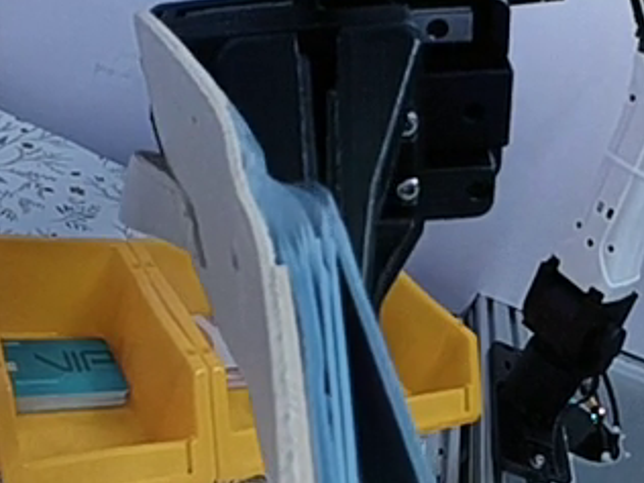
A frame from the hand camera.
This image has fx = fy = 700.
**From the camera, how far is pixel x=27, y=196?
[A] 38.3 cm
[B] 62.6 cm**
B

**Which one is deeper in the image, pixel x=139, y=284 or pixel x=426, y=439?
[A] pixel x=426, y=439
[B] pixel x=139, y=284**
A

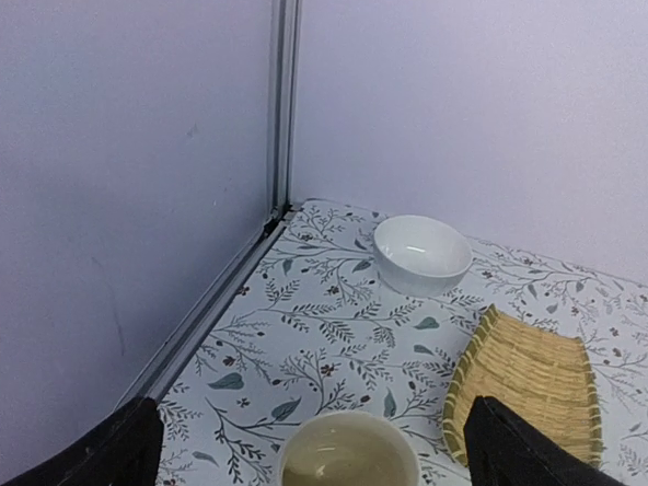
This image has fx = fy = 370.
**From the camera, how far is pixel x=323, y=140?
[A] 114.4 cm
[B] 55.2 cm
[C] 26.6 cm**
B

**Which one is deeper in the image, pixel x=546, y=187 or pixel x=239, y=367?
[A] pixel x=239, y=367
[B] pixel x=546, y=187**
B

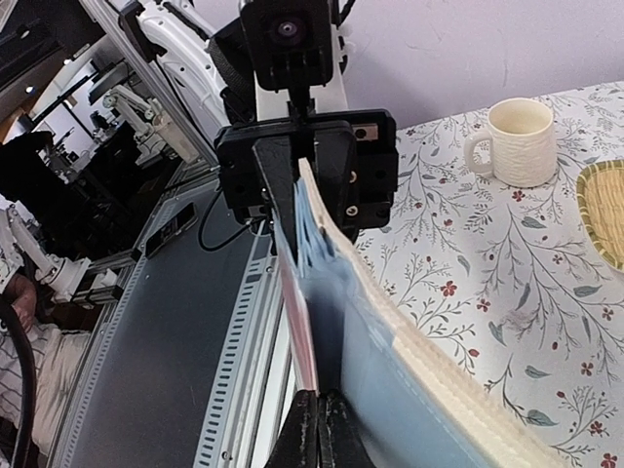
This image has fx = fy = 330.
**From the camera, how far is pixel x=296, y=313?
[A] 18.3 cm
[B] 9.3 cm
[C] 4.7 cm**
B

**Which one is deeper in the image, pixel x=340, y=384 or pixel x=106, y=236?
[A] pixel x=340, y=384
[B] pixel x=106, y=236**
B

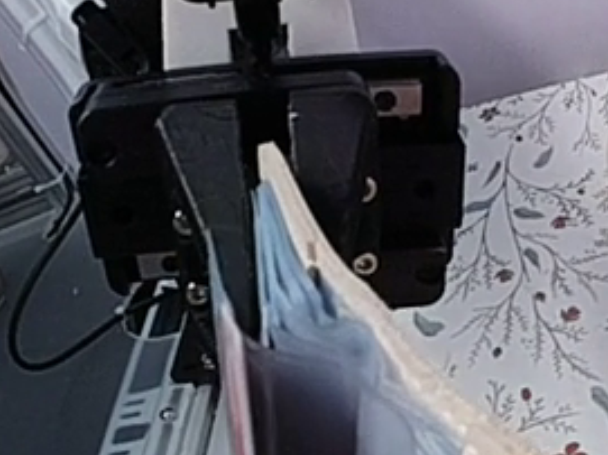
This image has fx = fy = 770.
**From the camera, how far is pixel x=133, y=438?
[A] 71.0 cm
[B] 101.8 cm
[C] 49.4 cm**
C

**Which one is deeper in the image, pixel x=214, y=438 or pixel x=438, y=90?
[A] pixel x=214, y=438
[B] pixel x=438, y=90**
A

